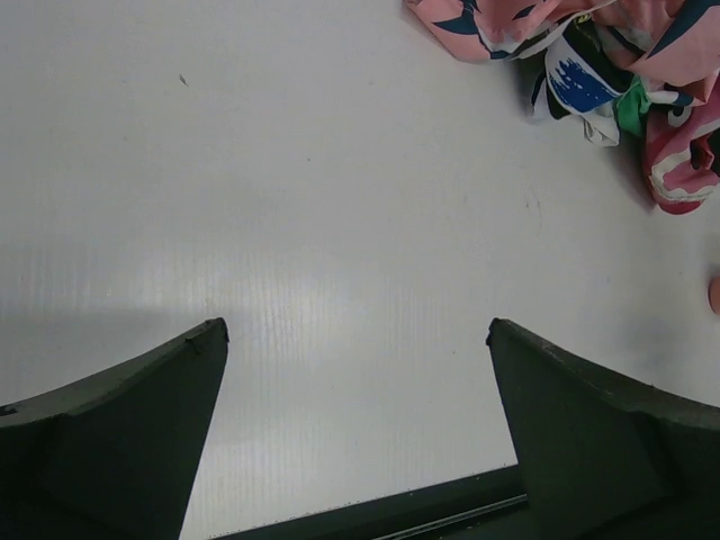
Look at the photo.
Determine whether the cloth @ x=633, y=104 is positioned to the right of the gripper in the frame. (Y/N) Y
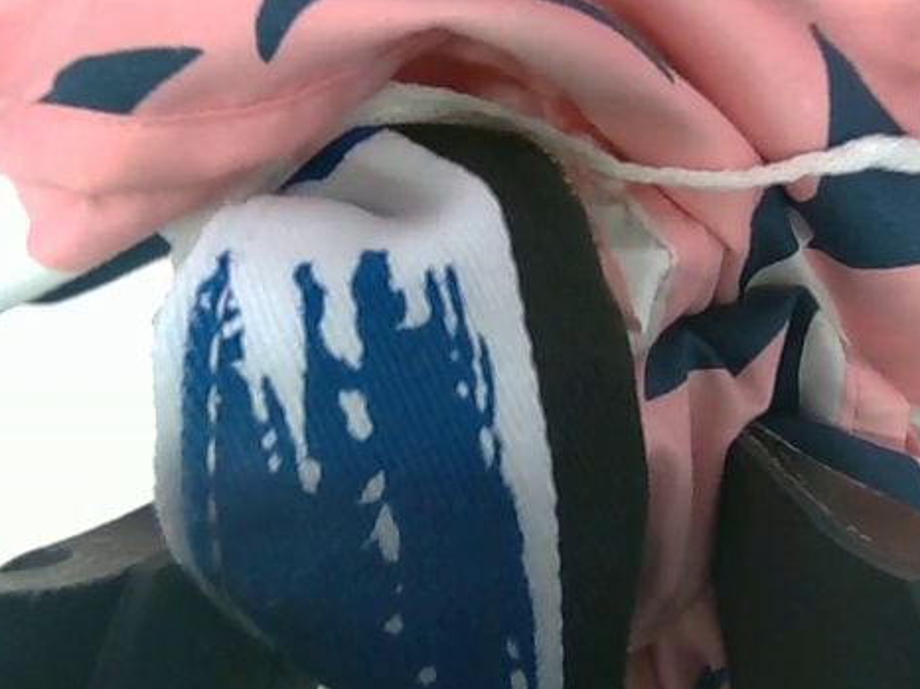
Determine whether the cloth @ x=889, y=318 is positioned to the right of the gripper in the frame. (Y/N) Y
